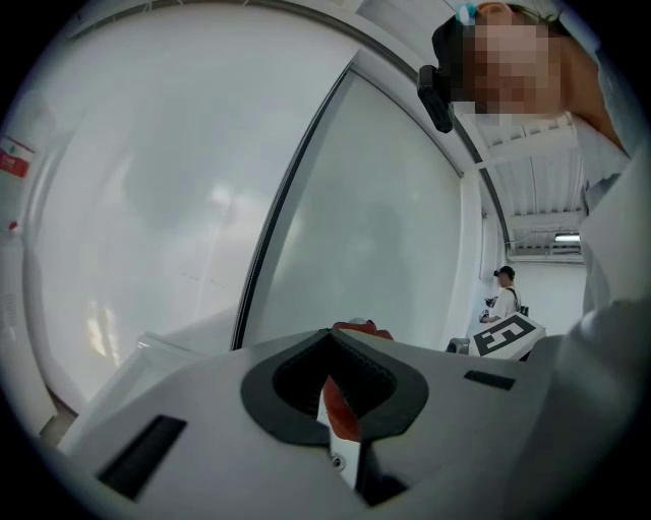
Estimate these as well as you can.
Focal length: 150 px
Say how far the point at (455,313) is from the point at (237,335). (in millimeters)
Between the point at (455,313) and the point at (237,335), the distance is 1657 millimetres.
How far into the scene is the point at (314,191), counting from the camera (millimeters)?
The depth of the point at (314,191) is 581 millimetres.
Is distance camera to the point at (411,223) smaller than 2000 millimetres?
Yes.
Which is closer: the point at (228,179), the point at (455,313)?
In the depth comparison of the point at (228,179) and the point at (455,313), the closer one is the point at (228,179).
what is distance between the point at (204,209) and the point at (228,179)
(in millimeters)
The point at (204,209) and the point at (228,179) sit about 96 millimetres from each other.
